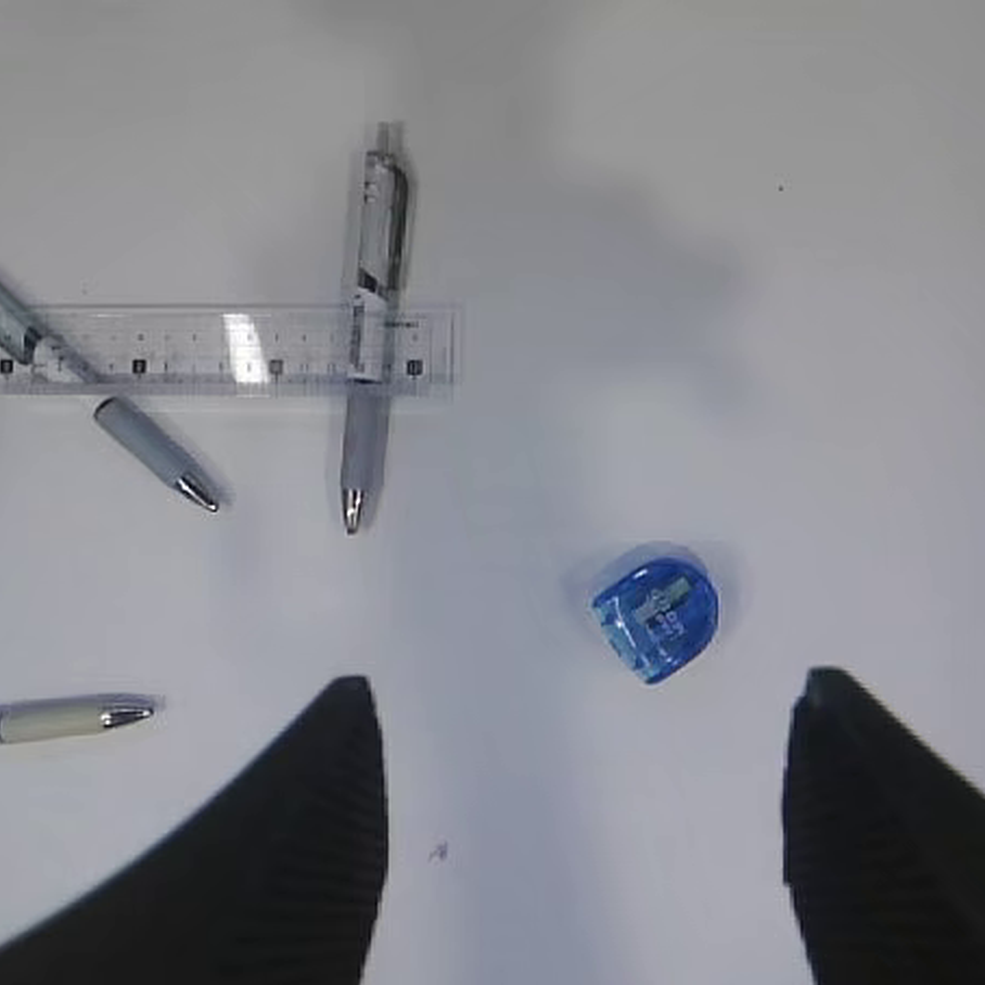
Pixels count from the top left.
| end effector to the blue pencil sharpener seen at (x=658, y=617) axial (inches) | 8.2 |
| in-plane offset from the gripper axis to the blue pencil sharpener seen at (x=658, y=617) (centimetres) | 3.1 right, 11.9 down |
